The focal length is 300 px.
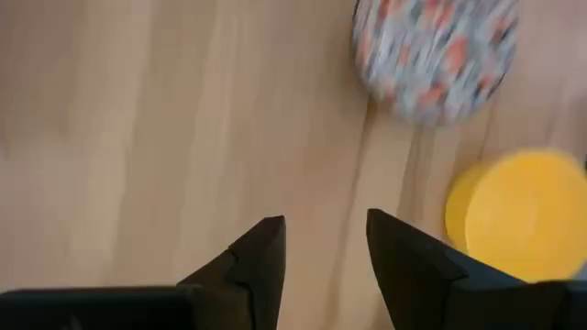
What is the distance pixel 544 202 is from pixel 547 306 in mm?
287

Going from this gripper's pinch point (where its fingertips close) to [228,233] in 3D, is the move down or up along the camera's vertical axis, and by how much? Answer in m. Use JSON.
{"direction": "down", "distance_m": 0.036}

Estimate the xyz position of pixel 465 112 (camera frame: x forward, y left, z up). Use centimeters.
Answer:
(21.4, -12.3, 4.0)

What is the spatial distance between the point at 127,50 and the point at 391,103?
20.4 cm

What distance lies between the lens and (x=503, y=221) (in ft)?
0.856

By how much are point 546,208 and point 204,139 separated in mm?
300

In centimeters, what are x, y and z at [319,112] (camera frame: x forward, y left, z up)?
(25.4, -2.0, 4.7)

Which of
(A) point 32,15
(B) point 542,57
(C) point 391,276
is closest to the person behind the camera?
(C) point 391,276

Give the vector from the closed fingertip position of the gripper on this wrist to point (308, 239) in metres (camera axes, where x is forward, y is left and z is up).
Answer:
(0.151, -0.001, -0.044)

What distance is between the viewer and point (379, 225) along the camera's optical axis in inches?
3.58

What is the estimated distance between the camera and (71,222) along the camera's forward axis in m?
0.233

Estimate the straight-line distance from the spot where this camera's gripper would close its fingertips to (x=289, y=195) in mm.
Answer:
147

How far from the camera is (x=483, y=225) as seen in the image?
0.250 meters

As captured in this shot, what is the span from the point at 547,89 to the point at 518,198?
0.375 feet

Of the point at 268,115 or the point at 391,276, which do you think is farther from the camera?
the point at 268,115

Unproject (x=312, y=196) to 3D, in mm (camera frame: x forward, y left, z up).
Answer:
(259, -14, -25)

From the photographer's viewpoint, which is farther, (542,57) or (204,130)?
(542,57)

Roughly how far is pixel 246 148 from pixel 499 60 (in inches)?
8.03

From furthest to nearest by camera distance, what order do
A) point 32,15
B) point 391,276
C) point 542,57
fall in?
point 542,57, point 32,15, point 391,276

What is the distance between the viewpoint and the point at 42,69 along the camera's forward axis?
0.223 m

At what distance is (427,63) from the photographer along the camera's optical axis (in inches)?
8.38

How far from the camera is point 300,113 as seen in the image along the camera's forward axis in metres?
0.252

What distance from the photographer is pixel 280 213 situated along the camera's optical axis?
0.839ft

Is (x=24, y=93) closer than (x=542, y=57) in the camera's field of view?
Yes

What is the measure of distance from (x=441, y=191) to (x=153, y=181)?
0.831 ft

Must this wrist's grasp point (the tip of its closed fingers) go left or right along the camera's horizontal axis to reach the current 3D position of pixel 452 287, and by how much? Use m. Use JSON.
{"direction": "right", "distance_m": 0.020}

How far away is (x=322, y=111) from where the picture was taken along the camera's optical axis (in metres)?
0.254
